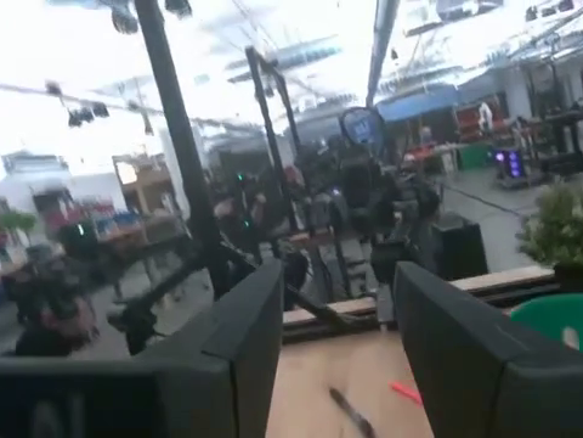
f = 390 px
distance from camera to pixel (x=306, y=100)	461.2 cm.
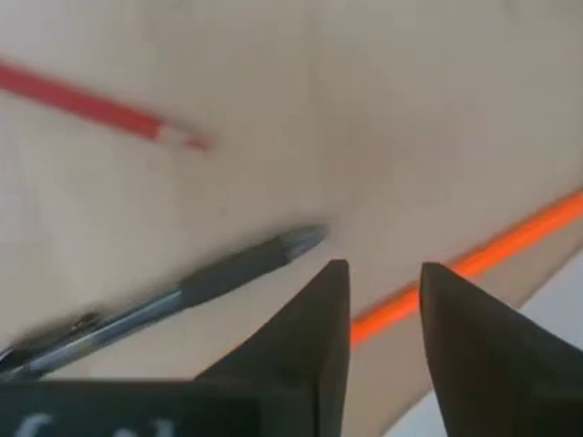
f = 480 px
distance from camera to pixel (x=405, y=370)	18.3 cm.
